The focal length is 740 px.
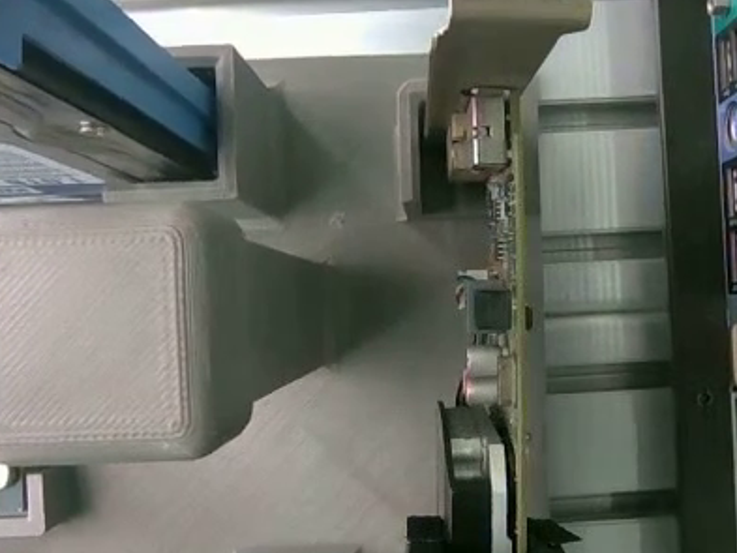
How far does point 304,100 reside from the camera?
0.749 ft

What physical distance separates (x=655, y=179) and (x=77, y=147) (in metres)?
0.159

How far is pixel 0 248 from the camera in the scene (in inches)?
3.41

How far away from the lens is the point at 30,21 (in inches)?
4.47

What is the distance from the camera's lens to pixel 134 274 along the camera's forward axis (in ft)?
0.277

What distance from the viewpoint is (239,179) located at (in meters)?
0.191

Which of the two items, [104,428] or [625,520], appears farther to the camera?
[625,520]

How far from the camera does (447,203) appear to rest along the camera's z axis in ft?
0.687

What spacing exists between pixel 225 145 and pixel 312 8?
0.226ft

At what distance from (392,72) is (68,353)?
162mm

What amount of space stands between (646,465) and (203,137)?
0.158 meters

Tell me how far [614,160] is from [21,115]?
161 millimetres

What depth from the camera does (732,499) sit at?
198mm

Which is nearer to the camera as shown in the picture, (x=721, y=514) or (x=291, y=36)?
(x=721, y=514)

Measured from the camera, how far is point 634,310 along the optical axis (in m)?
0.220

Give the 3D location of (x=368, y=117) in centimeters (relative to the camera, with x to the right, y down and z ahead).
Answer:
(0.0, -4.8, 22.5)

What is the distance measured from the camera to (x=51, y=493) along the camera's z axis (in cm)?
22.2

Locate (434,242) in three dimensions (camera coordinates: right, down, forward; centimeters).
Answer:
(2.0, -1.0, 22.2)

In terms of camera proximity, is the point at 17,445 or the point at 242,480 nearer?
the point at 17,445

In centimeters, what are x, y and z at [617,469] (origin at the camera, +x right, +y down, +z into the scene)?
(7.7, 6.0, 21.8)

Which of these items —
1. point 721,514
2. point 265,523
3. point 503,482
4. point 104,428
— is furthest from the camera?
point 265,523

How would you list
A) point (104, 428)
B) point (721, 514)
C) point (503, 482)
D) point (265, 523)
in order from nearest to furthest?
point (104, 428) → point (503, 482) → point (721, 514) → point (265, 523)
